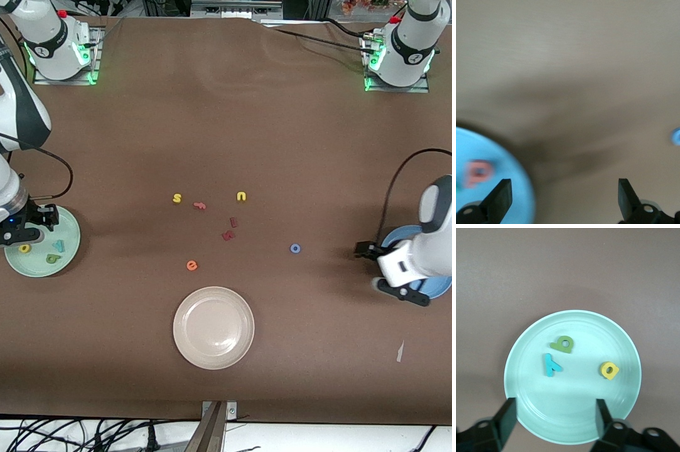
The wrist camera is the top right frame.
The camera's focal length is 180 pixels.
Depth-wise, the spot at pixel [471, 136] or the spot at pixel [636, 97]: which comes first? The spot at pixel [471, 136]
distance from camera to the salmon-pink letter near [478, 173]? 20.9cm
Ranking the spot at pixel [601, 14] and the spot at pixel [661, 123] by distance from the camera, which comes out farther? The spot at pixel [661, 123]
